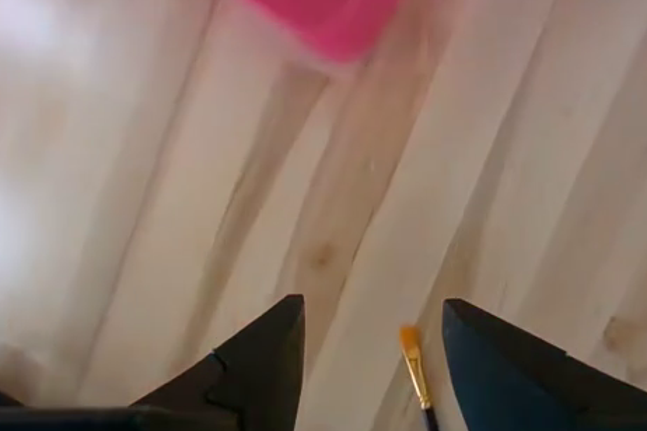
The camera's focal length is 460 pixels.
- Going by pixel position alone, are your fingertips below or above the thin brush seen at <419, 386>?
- above
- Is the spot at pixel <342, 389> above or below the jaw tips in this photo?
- below
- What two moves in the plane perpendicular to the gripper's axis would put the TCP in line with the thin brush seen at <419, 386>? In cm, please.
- 3.9 cm right / 11.4 cm down
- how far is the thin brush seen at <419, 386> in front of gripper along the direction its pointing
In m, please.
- 0.118 m
